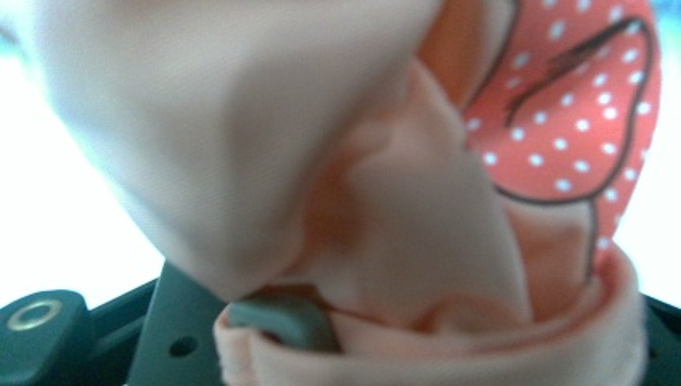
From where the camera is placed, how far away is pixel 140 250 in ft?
0.510

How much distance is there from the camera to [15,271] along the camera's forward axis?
0.498ft

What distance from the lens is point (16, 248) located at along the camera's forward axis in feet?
0.507

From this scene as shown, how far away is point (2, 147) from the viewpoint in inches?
6.49

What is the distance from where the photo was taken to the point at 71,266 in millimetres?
152

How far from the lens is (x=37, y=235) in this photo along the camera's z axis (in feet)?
0.514

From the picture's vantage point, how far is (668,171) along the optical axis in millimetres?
175
